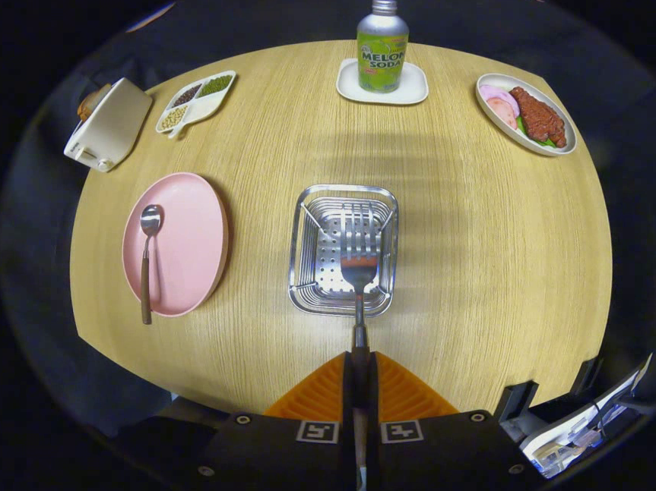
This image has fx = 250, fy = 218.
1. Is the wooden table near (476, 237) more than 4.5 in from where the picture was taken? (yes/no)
yes
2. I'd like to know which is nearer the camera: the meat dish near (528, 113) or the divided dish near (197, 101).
The meat dish, it seems.
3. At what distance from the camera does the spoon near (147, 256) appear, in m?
0.300 m.
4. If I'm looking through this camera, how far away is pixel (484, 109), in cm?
The depth is 25.5 cm.
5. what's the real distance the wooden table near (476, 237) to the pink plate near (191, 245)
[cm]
35.3 cm
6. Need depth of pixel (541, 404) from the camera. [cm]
19.5 cm.
